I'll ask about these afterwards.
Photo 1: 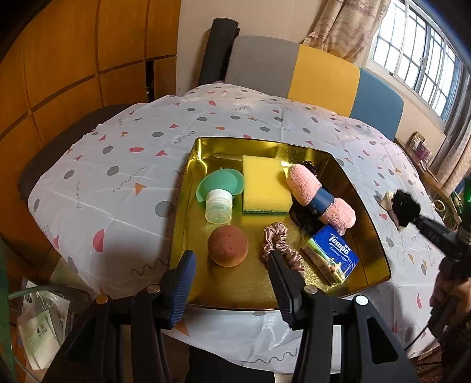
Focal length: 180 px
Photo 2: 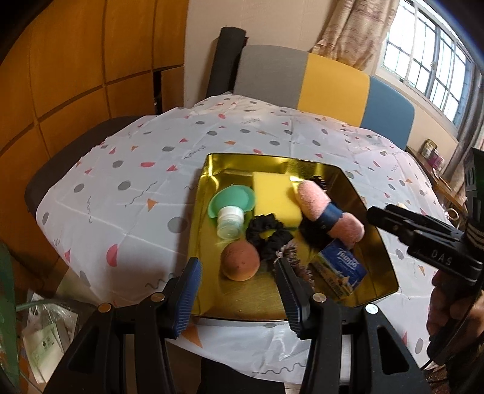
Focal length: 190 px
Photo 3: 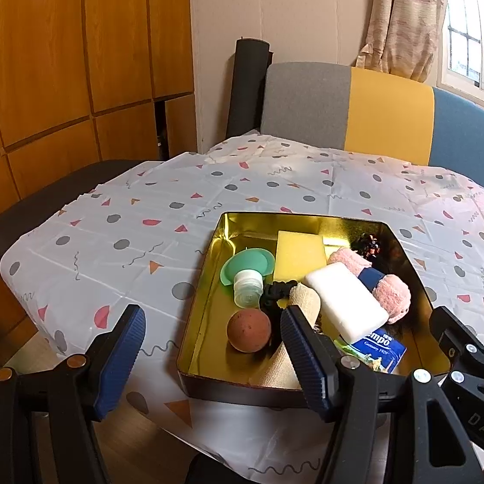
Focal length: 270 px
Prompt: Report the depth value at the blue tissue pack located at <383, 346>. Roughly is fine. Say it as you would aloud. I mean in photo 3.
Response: twenty-one centimetres

